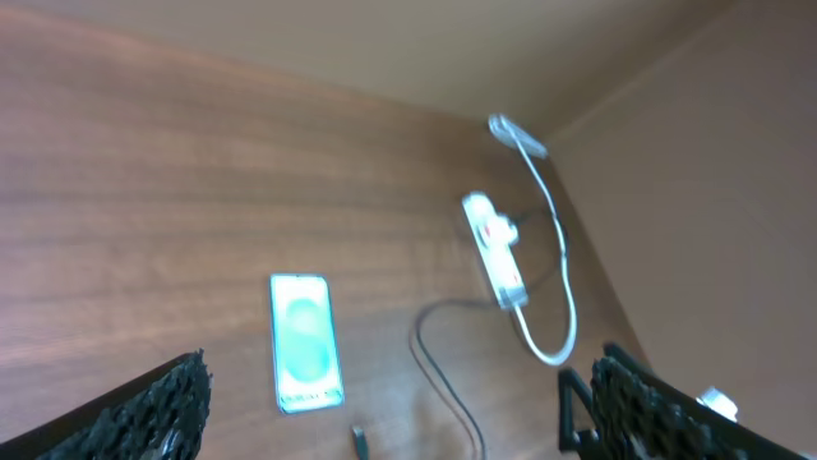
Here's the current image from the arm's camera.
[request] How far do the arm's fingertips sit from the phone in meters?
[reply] 0.385
